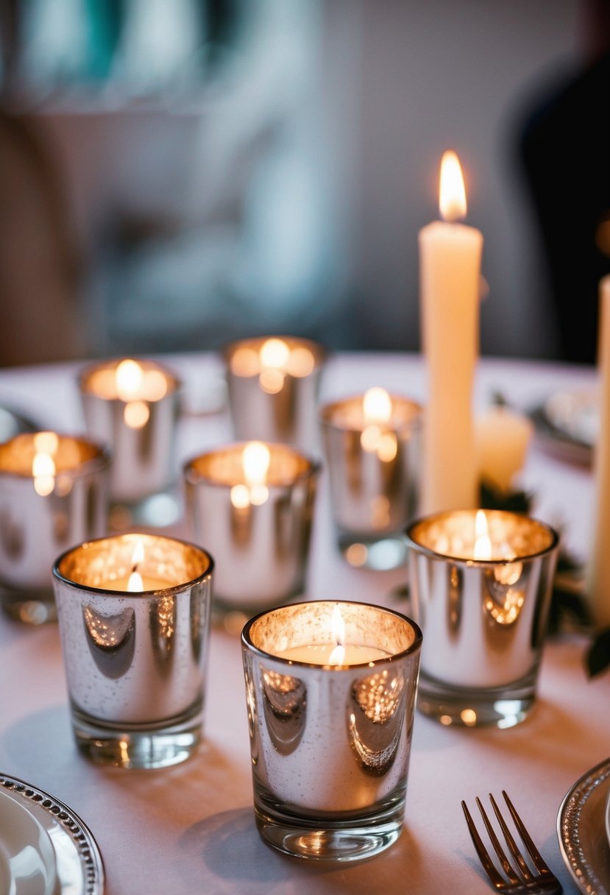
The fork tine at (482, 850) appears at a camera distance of 20.3 inches.
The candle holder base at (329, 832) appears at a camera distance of 20.3 inches.
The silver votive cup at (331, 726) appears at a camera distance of 19.8 inches.
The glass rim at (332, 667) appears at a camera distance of 19.5 inches.
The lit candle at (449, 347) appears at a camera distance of 27.0 inches.
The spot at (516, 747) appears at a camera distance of 23.4 inches.
